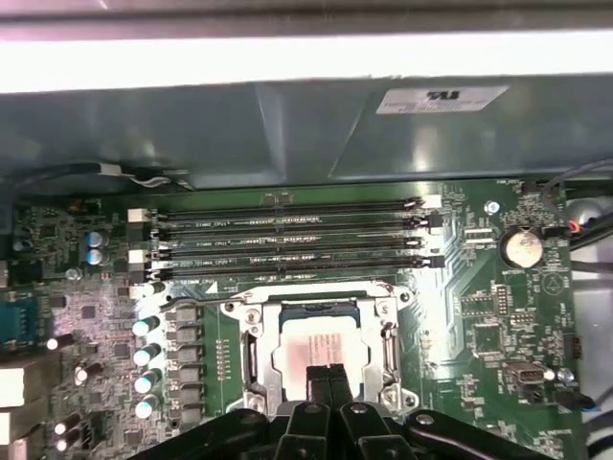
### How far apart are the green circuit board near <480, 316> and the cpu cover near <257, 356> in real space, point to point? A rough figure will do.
about 123 millimetres

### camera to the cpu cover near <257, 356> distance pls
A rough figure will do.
about 196 millimetres

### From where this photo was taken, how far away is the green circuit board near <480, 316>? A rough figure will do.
about 208 millimetres

